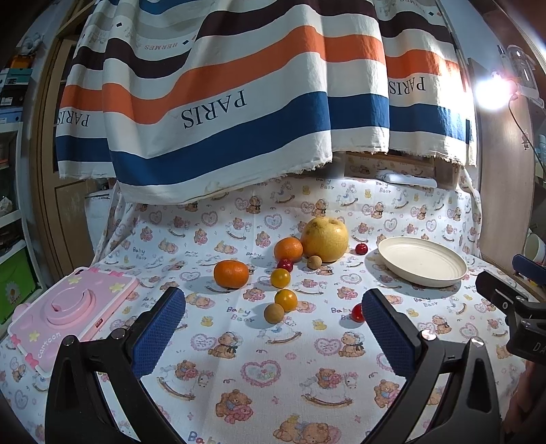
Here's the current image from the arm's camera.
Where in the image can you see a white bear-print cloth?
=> 273,369
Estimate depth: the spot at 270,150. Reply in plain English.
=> Approximately 32.8 cm.
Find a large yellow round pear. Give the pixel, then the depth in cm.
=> 325,240, 34.3 cm
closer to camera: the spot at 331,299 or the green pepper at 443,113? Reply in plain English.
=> I'd need a view that shows the green pepper, and this one doesn't.
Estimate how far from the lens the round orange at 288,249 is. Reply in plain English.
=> That's 34.7 cm.
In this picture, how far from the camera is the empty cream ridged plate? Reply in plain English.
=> That's 33.3 cm.
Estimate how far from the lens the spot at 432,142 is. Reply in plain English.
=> Looks like 31.7 cm.
